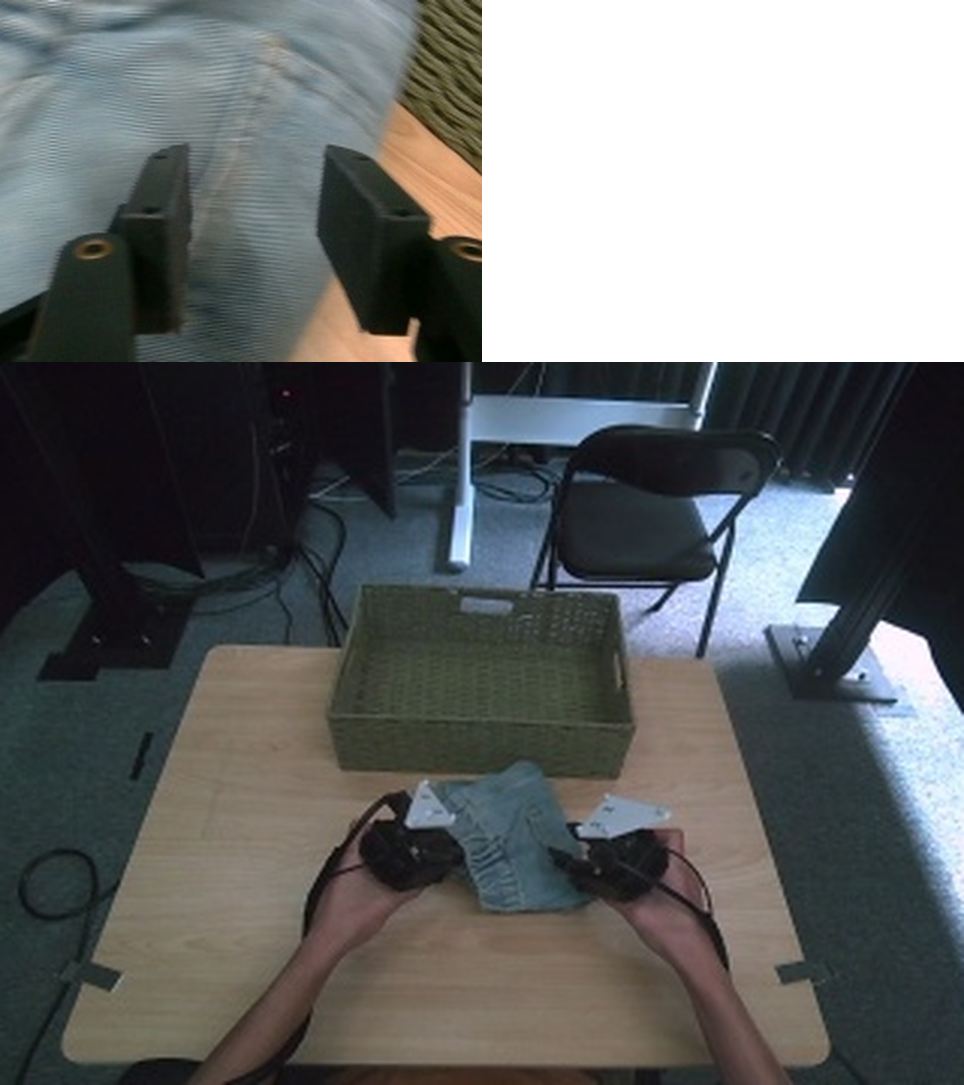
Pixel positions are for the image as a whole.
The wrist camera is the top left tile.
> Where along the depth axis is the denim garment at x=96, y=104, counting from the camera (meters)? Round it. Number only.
0.17
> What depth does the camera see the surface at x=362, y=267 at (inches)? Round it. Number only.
3
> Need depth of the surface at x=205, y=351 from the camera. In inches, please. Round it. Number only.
5
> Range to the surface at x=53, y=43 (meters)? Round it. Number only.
0.17
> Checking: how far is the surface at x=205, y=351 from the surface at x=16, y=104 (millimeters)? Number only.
120
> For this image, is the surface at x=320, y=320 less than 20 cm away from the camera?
Yes.
